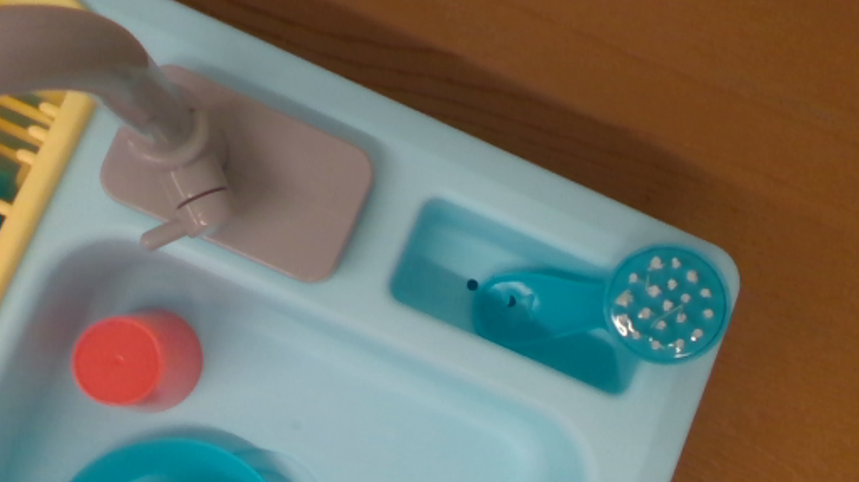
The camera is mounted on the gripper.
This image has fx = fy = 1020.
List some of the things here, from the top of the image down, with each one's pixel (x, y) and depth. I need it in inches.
blue strainer spoon: [663, 303]; 13.4 in
red cup: [147, 360]; 14.1 in

